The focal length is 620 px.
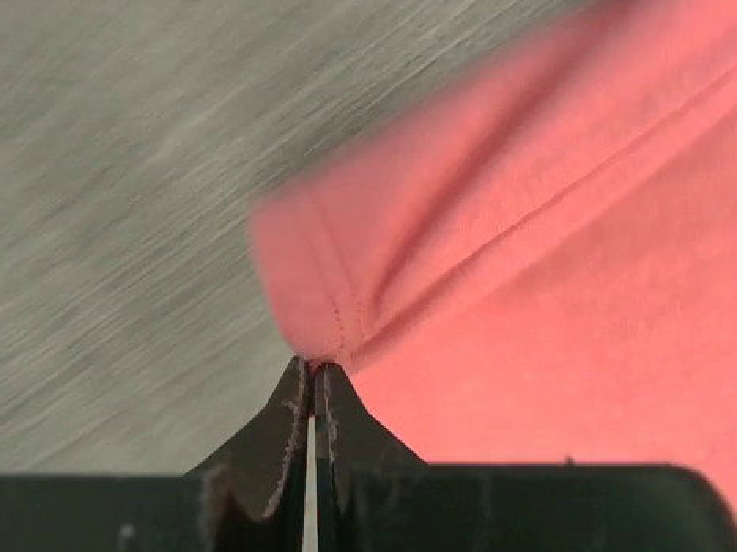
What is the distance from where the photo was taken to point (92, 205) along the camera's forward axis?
0.23 meters

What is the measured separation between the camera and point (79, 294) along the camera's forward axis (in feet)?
0.78

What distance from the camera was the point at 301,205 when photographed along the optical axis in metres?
0.21

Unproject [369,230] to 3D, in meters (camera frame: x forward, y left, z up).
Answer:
(0.205, 0.000, 0.015)

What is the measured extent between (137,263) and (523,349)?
0.473 ft

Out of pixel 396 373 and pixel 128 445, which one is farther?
pixel 128 445

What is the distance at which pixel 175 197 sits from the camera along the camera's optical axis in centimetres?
22.4

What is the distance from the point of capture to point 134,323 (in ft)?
0.77

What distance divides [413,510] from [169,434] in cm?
23.1

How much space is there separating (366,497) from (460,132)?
17.4cm

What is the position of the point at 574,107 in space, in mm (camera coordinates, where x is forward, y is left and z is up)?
(190, -61, 50)

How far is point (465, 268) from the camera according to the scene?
0.673ft

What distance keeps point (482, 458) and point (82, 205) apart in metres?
0.18

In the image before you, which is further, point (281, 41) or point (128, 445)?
point (128, 445)

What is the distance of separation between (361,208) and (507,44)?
0.07 metres

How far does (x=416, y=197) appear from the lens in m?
0.20

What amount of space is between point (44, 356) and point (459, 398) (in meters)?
0.17

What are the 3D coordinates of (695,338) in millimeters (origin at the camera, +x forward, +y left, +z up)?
(204, -105, -20)

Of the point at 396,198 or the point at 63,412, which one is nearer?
the point at 396,198

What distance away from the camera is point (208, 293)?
229 millimetres

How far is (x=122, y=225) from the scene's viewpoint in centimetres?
22.9
